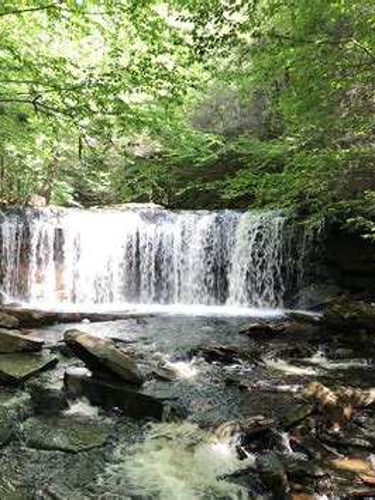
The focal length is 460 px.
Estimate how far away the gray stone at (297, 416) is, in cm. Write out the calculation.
Edges: (281, 424), (312, 405)
Actual size ~ 42.1 cm
Size in the image = sqrt((312 - 281)**2 + (424 - 405)**2) = 36 px
Depth = focal length * actual size / size in the image = 460 * 42.1 / 36 = 537.9 cm
